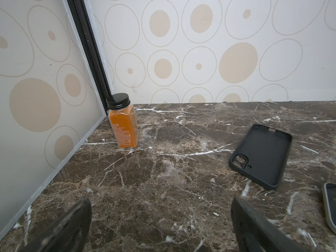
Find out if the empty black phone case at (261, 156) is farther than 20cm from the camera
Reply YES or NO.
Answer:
YES.
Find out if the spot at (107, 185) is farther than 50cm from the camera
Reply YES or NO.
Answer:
NO.
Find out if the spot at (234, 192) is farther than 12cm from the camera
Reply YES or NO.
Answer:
YES.
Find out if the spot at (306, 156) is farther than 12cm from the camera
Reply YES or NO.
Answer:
YES.
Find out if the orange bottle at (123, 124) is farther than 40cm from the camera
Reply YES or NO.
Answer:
NO.
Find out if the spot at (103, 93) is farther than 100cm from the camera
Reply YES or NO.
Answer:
NO.
